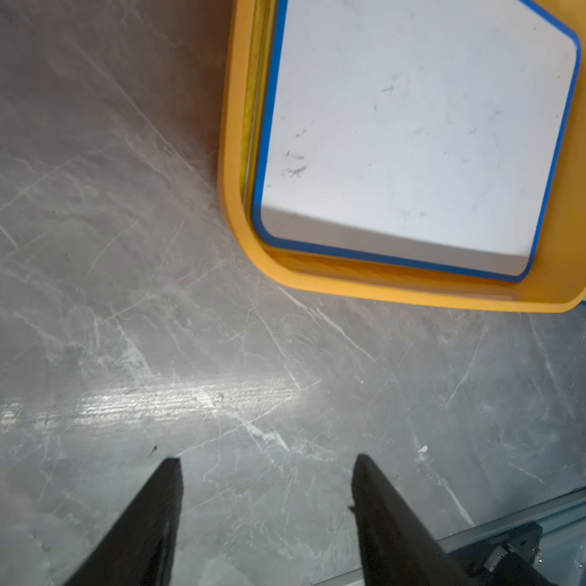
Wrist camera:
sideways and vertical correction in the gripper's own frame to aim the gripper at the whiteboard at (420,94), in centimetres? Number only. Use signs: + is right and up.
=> (11, 10)
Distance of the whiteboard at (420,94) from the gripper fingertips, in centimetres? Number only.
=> 25
